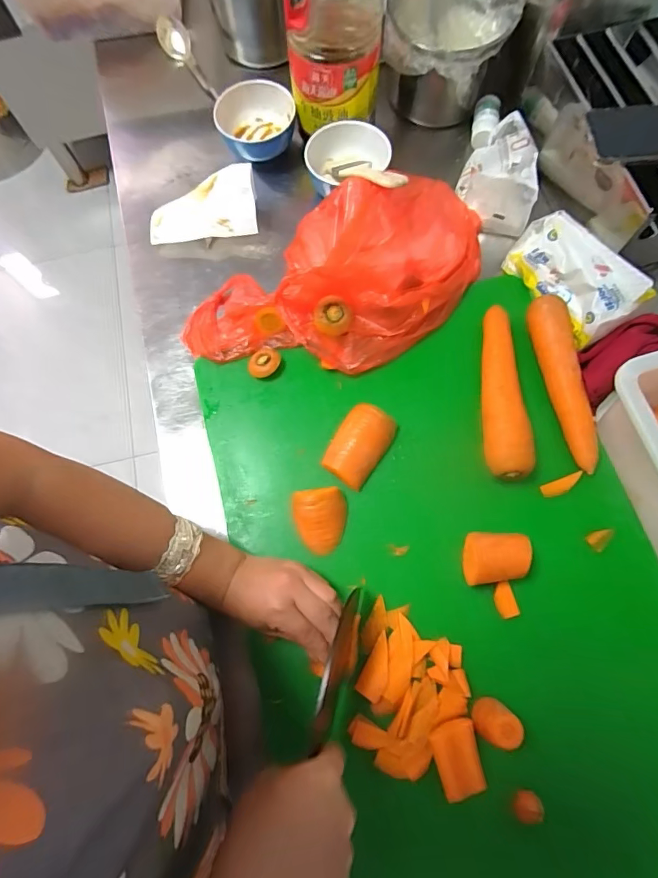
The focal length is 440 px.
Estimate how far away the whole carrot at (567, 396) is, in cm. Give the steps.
Endpoints: (542, 295), (586, 473)
Actual size ≈ 19.4 cm
Size in the image = √((586 - 542)² + (473 - 295)²) = 183 px
Depth = focal length · actual size / size in the image = 440 · 19.4 / 183 = 46.6 cm
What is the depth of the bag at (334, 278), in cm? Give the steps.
Endpoints: (220, 362), (435, 179)
Actual size ≈ 33.0 cm
Size in the image = √((435 - 220)² + (362 - 179)²) = 282 px
Depth = focal length · actual size / size in the image = 440 · 33.0 / 282 = 51.5 cm
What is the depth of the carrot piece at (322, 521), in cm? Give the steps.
Endpoints: (320, 488), (320, 555)
Actual size ≈ 7.0 cm
Size in the image = 555 - 488 = 67 px
Depth = focal length · actual size / size in the image = 440 · 7.0 / 67 = 46.0 cm
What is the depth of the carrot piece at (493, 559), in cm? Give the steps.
Endpoints: (461, 559), (532, 559)
Actual size ≈ 6.9 cm
Size in the image = 532 - 461 = 71 px
Depth = focal length · actual size / size in the image = 440 · 6.9 / 71 = 42.8 cm
